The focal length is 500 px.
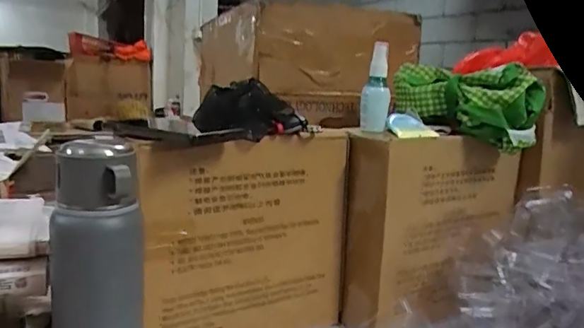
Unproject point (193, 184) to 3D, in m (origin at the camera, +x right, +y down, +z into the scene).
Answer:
(-0.111, 0.023, 0.558)

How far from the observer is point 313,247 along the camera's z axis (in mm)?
659

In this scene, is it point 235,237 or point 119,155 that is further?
point 235,237

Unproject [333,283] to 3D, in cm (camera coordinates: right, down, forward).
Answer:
(5.7, 16.4, 68.2)

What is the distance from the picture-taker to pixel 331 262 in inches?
26.62

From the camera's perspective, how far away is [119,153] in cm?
45.5

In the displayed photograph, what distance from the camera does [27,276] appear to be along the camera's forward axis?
1.557ft

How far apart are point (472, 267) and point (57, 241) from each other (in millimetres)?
540

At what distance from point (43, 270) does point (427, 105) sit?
54.5 cm

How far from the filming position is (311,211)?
64.9 cm

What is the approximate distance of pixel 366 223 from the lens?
26.82 inches

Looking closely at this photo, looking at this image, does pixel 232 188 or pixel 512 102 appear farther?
pixel 512 102

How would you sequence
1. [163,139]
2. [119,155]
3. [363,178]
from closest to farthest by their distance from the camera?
[119,155]
[163,139]
[363,178]

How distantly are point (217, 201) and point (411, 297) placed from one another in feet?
1.003

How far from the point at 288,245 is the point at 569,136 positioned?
0.458 metres

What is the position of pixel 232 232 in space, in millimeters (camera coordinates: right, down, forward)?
(-72, 84, 607)

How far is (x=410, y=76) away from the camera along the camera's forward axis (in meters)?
0.774

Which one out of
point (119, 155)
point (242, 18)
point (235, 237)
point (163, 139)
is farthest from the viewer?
point (242, 18)

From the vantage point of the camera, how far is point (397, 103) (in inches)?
31.24

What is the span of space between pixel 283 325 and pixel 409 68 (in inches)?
16.91

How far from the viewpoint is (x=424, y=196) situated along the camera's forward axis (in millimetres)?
669

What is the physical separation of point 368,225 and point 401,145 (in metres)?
0.121

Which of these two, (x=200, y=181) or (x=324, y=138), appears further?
(x=324, y=138)
